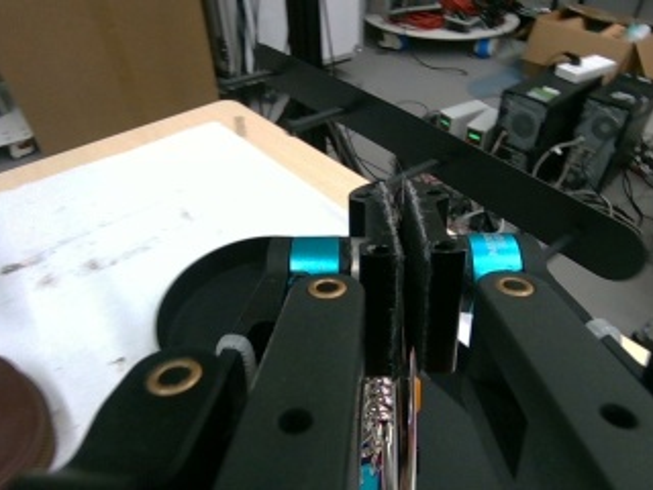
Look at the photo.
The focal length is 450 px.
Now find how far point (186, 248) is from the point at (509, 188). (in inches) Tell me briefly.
~13.0 inches
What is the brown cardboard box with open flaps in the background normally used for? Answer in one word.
Storage
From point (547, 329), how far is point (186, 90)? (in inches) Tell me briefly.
Just about 79.1 inches.
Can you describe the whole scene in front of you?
Your black gripper, with teal bands and brass-coloured rings, is in the foreground beside a table with a white surface and a light wooden edge. A round dark brown object is partly visible on the left. Behind the table is a cluttered room with black electronic equipment, cables and cardboard on a grey floor.
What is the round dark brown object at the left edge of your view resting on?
The white tabletop surface
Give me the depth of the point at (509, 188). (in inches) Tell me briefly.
7.0 inches from the camera.
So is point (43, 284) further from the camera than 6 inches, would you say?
Yep
